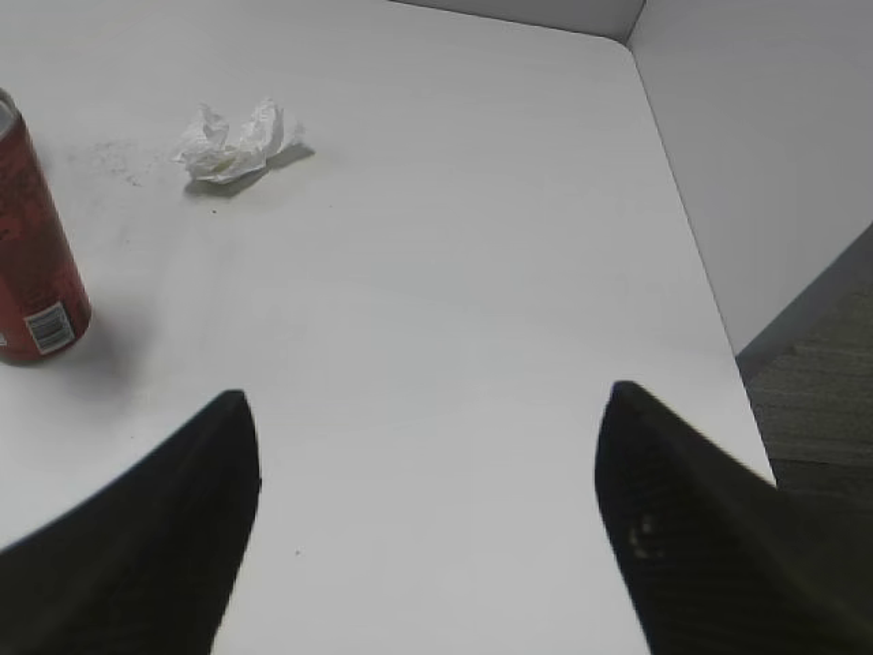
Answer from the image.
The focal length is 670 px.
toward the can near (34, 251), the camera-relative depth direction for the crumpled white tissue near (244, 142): closer
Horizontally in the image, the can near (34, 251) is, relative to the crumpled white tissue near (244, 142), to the left.
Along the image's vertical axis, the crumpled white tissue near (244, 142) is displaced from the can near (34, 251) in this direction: up.
